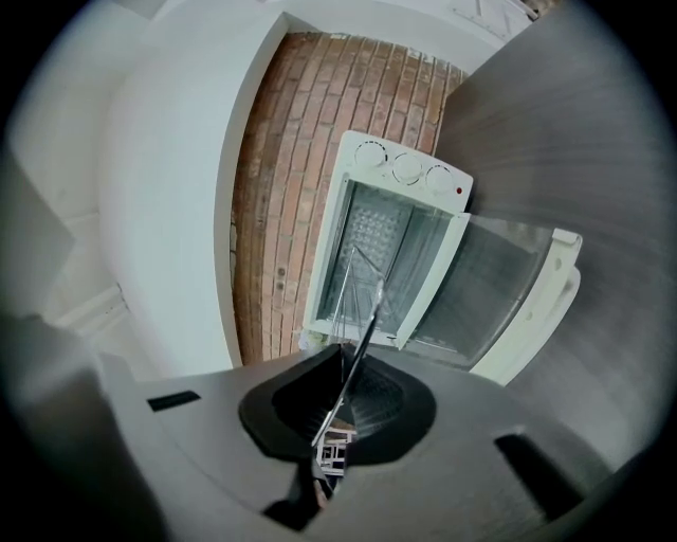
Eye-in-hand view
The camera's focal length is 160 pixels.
- Straight-line distance, the surface at (273,167) to the surface at (366,281)?
- 21.4 inches.
- Report the depth value at the surface at (435,355).
- 10.5 inches.
- I'm trying to figure out if the surface at (349,170) or the oven at pixel (394,238) is closer to the camera. Which? Write "unknown" for anything that's not in the picture.
- The surface at (349,170).
